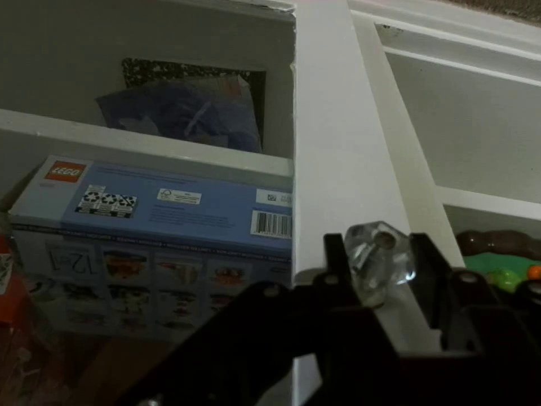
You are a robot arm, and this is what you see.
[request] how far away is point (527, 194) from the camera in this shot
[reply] 688 mm
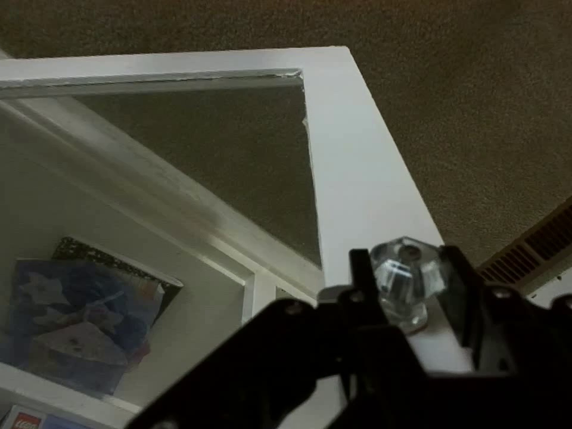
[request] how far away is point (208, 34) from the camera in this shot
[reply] 620 mm
